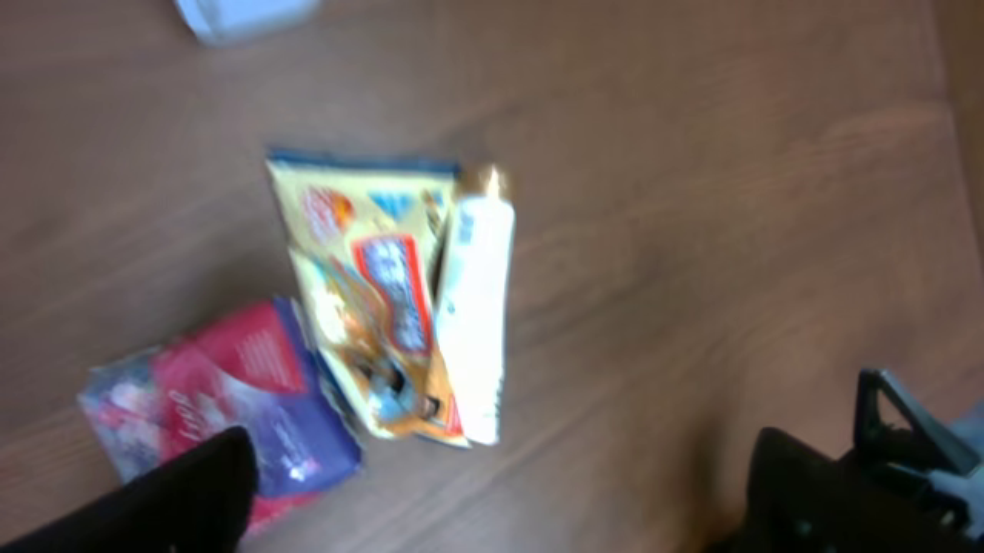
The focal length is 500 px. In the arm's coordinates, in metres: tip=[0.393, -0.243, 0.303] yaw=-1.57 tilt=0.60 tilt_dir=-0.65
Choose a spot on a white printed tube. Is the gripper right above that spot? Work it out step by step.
White printed tube: pixel (469, 323)
Spot straight below the gripper: (343, 327)
Error right in the picture ≈ 0.091 m
Error up in the picture ≈ 0.002 m
Picture right, in the arm's axes = (cos(yaw), sin(yaw)) = (cos(-1.57), sin(-1.57)) = (0.001, -1.000)
Picture up, in the arm's axes = (-sin(yaw), cos(yaw)) = (1.000, 0.001)
Move = error right × picture right + error up × picture up = 0.091 × (0.001, -1.000) + 0.002 × (1.000, 0.001) = (0.002, -0.091) m
Goal = tip + move = (0.393, -0.243) + (0.002, -0.091) = (0.395, -0.334) m
Distance to move = √(0.002² + (-0.091)²) = 0.091 m
Lined up (within 0.02 m)? 0.091 ≥ 0.02, so no
